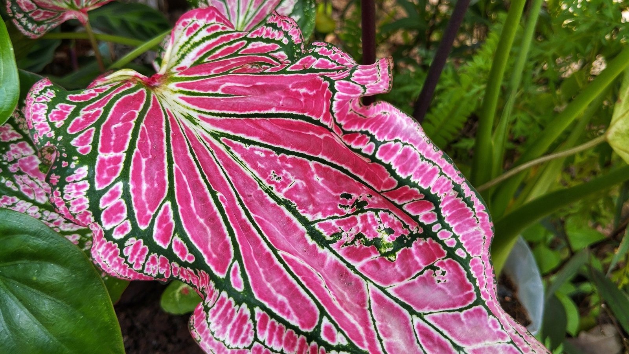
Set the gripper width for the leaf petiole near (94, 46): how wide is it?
approx. 4 mm
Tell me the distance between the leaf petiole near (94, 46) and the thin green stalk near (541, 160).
approx. 281 mm
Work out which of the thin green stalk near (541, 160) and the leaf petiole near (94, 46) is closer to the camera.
the thin green stalk
